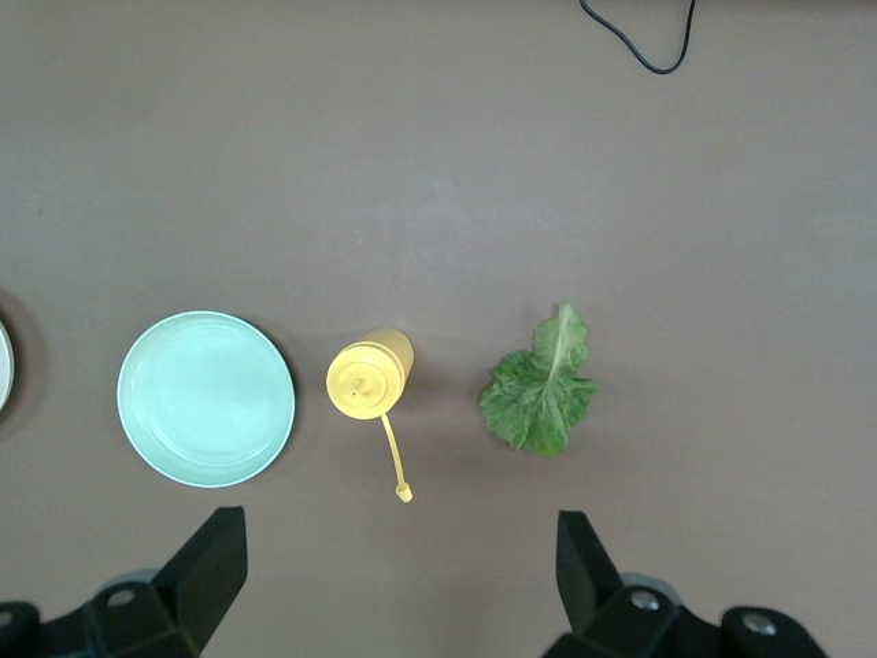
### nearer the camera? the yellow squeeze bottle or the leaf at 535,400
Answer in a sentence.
That would be the yellow squeeze bottle.

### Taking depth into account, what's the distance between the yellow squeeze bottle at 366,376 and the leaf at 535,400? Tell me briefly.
roughly 22.8 cm

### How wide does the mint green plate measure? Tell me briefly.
About 19.9 cm.

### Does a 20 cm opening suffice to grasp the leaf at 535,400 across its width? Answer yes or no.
Yes.

